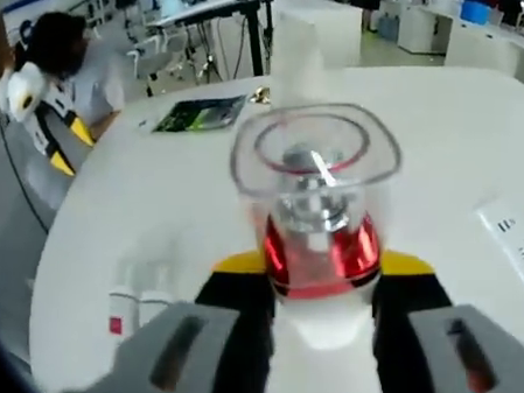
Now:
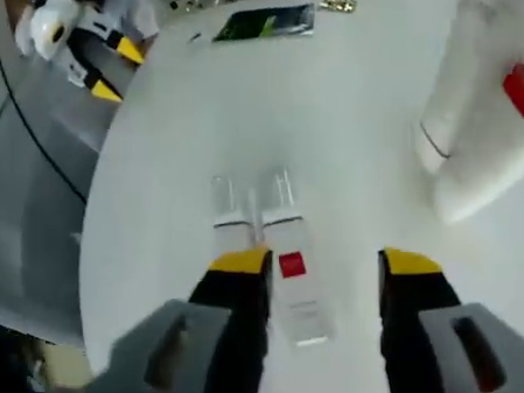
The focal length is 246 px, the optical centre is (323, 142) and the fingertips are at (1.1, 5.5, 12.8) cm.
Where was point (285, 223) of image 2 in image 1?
[154, 303]
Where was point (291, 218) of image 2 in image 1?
[157, 300]
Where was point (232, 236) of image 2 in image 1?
[121, 306]
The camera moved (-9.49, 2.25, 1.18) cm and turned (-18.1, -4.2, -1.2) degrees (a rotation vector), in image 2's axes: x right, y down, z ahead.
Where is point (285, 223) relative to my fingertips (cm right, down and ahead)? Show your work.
Same point in image 1: (154, 303)
Lens distortion: too large to triangulate
Depth by eye ≈ 14.8 cm
Right of the camera ≈ -2.4 cm
Down from the camera ≈ 5.1 cm
From the fingertips = (right, down, depth) − fingertips = (-2.4, 5.1, 14.8) − (1.1, 5.5, 12.8) = (-3.5, -0.4, 2.0) cm
Would closing now pinch that exact spot? no
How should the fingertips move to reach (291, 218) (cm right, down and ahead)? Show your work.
Same point in image 1: (157, 300)
Lens distortion: too large to triangulate
Depth by eye ≈ 15.0 cm
Right of the camera ≈ -2.1 cm
Down from the camera ≈ 4.8 cm
From the fingertips = (right, down, depth) − fingertips = (-2.1, 4.8, 15.0) − (1.1, 5.5, 12.8) = (-3.2, -0.7, 2.2) cm
Would closing now pinch that exact spot? no
